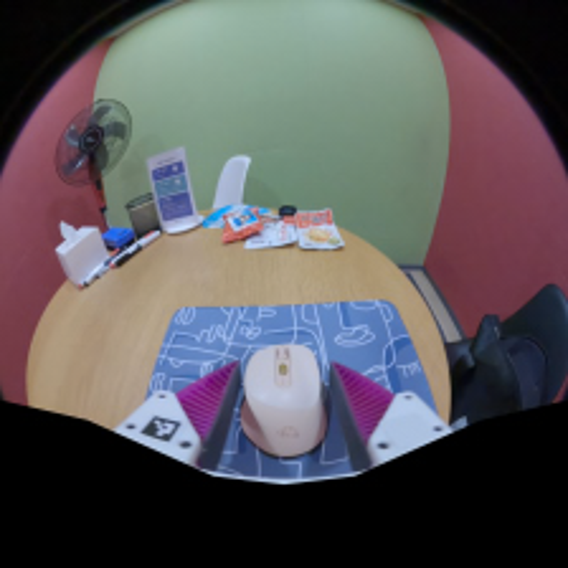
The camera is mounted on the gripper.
How far from the camera would you say the spot at pixel (333, 341) is? 24.1 cm
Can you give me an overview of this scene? A gripper with pink ridged fingers is positioned around a pale pink computer mouse on a patterned mat, on top of a wooden table. Further back on the table are snack packets, a tissue box, pens and a standing sign. The room has a green wall between red walls, with a fan on the left and dark chair on the right.
When you look at this photo, can you tell me which of the two, the spot at pixel (282, 460) or the rectangular mouse mat at pixel (267, 330), is positioned farther away from the camera that took it? the rectangular mouse mat at pixel (267, 330)
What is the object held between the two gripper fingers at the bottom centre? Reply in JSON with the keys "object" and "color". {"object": "computer mouse", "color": "pale pink"}
Could you estimate how much farther the point at pixel (171, 186) is from the camera than the round table at pixel (254, 280)? 8.6 cm
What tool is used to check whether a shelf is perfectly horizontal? A spirit level
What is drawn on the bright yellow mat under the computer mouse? The mat is actually blue, and it has white line drawings on it.
